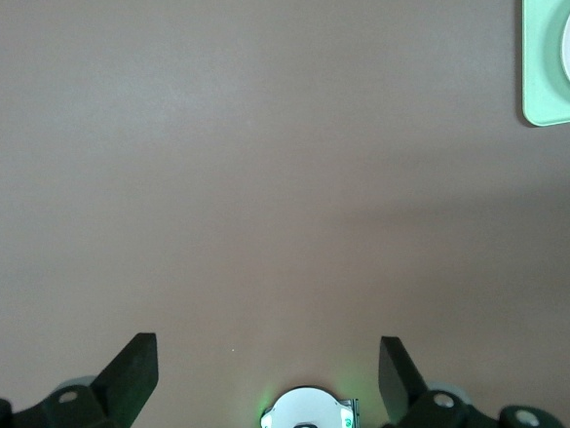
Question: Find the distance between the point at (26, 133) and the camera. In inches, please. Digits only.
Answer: 25.5

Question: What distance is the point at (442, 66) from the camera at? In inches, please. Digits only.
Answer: 23.8

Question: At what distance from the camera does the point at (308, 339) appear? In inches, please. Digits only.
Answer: 28.8

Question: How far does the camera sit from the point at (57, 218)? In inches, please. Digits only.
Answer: 26.9

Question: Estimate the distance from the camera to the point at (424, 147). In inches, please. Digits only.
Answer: 25.1

